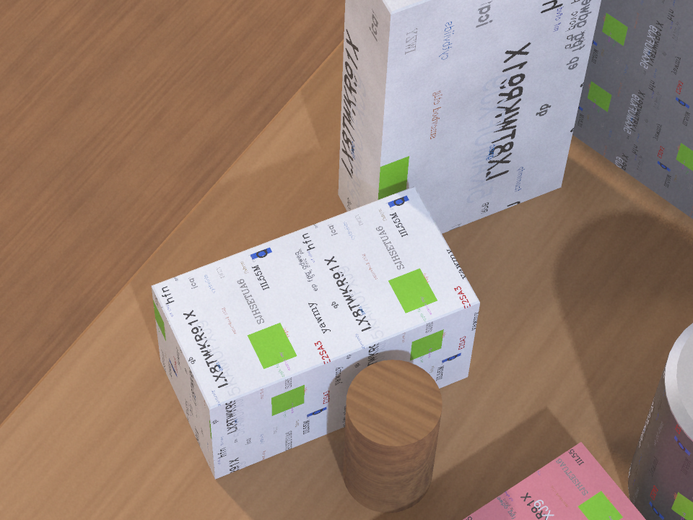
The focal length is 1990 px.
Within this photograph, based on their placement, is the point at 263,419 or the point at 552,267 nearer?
the point at 263,419

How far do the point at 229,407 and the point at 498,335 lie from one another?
0.508ft

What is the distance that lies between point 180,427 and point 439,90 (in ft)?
0.64

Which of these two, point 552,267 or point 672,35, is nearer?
point 672,35

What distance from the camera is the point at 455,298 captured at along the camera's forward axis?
0.85 m

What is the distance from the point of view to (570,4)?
83.4cm

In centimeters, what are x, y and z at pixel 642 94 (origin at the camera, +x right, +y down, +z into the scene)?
(13.7, -7.6, 92.0)

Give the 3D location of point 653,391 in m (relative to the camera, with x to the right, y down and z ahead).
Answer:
(0.141, 0.060, 0.914)

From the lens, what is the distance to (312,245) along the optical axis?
0.87 meters

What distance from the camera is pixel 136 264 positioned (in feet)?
5.57

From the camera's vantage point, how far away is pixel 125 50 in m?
1.81

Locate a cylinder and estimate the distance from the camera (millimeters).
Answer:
(390, 435), 823 millimeters

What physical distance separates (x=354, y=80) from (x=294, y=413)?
147mm

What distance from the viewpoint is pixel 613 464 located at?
0.90 m

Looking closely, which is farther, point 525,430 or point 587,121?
point 587,121

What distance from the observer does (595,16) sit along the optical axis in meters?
0.85

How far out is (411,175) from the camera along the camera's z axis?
35.19 inches

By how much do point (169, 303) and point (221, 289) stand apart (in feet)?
0.08
